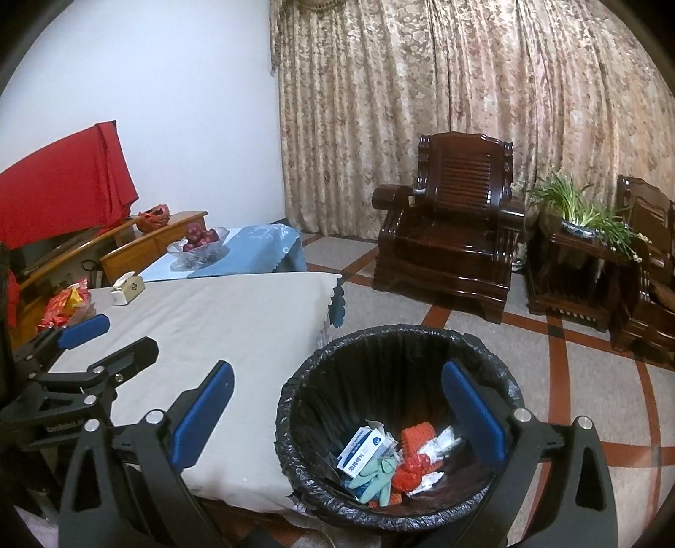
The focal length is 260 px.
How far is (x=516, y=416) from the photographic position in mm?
67

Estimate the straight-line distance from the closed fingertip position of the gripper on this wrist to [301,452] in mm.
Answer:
217

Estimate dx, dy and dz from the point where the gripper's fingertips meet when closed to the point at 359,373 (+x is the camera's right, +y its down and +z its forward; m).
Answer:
(0.036, 0.115, 0.312)

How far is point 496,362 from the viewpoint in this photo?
0.336m

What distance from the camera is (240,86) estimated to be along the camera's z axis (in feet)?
5.978

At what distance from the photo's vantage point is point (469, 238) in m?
1.351

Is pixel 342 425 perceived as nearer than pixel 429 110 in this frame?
Yes

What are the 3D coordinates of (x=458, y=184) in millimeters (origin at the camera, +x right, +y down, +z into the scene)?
(841, -719, 1568)

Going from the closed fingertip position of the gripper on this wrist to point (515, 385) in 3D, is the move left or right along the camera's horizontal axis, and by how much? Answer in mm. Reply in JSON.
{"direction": "right", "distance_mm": 256}

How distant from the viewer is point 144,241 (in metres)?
1.253

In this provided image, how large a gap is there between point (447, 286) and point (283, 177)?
2177mm

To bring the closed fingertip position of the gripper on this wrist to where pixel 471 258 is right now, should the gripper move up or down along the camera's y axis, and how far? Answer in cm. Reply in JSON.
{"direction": "up", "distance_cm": 18.4}

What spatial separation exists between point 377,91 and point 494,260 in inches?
67.52

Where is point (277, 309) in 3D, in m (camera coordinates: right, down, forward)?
(-0.139, 0.049, 0.589)

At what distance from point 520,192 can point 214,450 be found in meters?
2.039

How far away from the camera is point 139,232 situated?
4.364ft

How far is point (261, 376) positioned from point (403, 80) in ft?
7.320

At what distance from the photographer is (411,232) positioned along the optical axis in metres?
1.445

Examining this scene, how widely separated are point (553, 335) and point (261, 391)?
1441 millimetres

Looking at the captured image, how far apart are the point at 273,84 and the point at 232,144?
942 millimetres

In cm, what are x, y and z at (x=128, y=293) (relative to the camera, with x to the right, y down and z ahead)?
(-70.9, 1.9, 66.7)

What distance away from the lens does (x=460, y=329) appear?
1.199 m

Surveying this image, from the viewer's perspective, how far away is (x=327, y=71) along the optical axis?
1.821 metres

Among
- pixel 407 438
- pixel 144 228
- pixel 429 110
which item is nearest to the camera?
pixel 407 438

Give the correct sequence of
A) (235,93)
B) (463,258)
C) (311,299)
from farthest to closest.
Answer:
(235,93)
(463,258)
(311,299)

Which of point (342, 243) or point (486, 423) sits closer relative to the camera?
point (486, 423)
